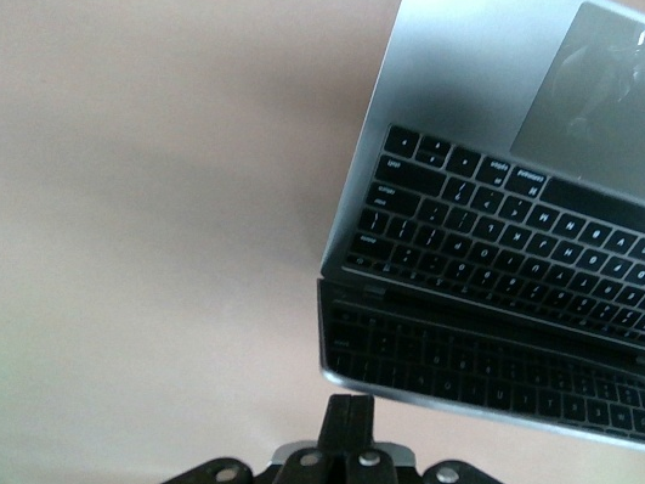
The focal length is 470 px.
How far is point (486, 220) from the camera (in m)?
0.30
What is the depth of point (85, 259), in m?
0.33
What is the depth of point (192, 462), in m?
0.45
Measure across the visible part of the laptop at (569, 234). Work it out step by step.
Real span ~ 22.6 cm
Edges: (531, 425), (615, 4)
Apparent span = sqrt((615 - 531)**2 + (425 - 4)**2) = 429 px
